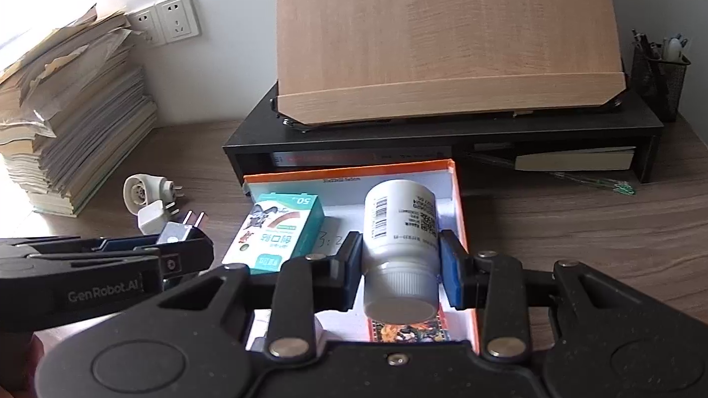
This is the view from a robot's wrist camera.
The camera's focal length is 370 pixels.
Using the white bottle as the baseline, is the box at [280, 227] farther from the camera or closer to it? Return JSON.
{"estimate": "farther"}
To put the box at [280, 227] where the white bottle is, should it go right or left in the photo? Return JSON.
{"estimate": "right"}
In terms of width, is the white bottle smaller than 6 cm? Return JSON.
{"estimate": true}
